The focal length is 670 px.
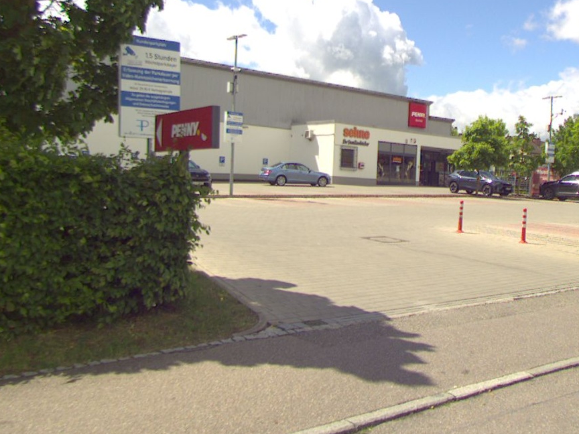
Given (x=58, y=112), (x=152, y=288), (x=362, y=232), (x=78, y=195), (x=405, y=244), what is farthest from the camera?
(x=362, y=232)

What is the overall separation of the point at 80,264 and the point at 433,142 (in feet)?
154

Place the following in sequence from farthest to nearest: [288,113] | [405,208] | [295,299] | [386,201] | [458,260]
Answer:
1. [288,113]
2. [386,201]
3. [405,208]
4. [458,260]
5. [295,299]

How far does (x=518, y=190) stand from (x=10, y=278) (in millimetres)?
35748

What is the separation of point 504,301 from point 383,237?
5.52 meters

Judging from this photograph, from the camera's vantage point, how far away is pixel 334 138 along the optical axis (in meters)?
45.5

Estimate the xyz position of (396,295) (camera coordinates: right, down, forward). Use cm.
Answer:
(135, 95, 826)

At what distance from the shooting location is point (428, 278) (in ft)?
31.0

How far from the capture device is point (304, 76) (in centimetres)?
4997

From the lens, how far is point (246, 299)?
7.37m

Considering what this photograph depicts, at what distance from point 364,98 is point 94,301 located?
49.0 m

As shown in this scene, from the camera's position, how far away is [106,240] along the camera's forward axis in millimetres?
6657

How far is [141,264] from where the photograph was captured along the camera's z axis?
6567 millimetres

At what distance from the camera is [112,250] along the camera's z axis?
6425 millimetres

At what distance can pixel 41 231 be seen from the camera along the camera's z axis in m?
6.03

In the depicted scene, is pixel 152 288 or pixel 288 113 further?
pixel 288 113

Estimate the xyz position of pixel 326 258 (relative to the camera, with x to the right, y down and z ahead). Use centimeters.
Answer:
(62, 64, 1067)

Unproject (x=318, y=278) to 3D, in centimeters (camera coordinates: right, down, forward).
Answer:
(41, 80, 904)

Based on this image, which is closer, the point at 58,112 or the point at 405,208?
the point at 58,112

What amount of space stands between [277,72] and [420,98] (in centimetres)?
1488

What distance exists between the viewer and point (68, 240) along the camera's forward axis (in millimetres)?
6215

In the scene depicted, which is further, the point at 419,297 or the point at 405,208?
the point at 405,208

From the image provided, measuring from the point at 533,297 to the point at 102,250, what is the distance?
5449 millimetres
